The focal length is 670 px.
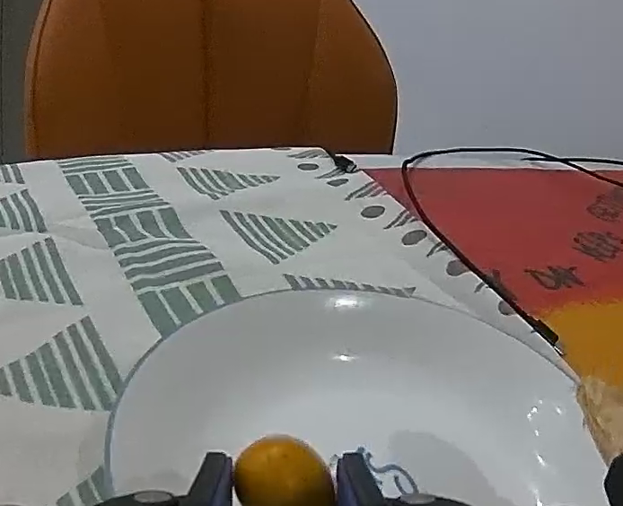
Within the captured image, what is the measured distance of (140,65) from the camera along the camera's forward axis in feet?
2.32

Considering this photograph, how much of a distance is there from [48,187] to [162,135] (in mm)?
316

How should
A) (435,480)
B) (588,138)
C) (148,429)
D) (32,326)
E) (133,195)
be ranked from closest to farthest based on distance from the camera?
(148,429) → (435,480) → (32,326) → (133,195) → (588,138)

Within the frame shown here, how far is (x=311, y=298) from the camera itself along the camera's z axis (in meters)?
0.31

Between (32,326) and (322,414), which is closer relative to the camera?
(322,414)

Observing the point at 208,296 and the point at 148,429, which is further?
the point at 208,296

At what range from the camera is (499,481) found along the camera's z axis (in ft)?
0.86

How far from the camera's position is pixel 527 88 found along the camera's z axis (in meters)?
1.01

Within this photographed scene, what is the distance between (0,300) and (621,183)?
602mm

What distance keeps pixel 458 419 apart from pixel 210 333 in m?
0.12

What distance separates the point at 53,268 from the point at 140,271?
0.164ft

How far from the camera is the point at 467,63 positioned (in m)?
1.13

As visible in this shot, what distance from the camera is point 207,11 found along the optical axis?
2.511ft

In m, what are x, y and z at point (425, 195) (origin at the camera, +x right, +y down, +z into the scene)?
(0.094, -0.049, 0.550)

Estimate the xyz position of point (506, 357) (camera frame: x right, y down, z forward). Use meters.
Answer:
(0.090, 0.047, 0.297)

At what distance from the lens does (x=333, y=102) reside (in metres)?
0.83

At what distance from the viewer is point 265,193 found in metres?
0.47

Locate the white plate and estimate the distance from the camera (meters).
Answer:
(475, 358), 0.301 meters
